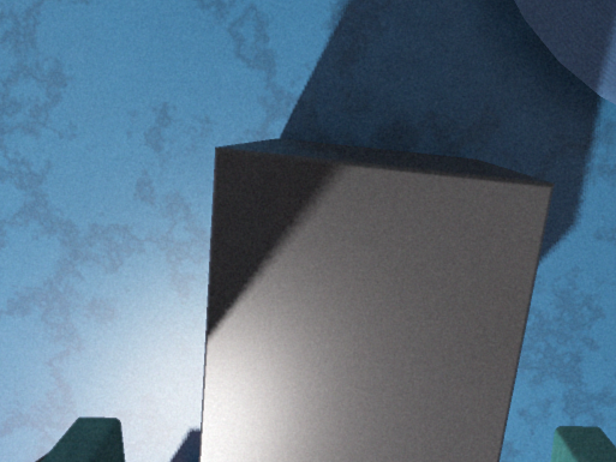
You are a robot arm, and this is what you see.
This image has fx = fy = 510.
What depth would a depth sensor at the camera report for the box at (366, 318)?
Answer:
10.7 cm
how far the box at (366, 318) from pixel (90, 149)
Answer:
13.0 cm
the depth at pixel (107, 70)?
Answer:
17.9 cm
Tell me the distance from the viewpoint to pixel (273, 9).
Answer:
16.8 cm
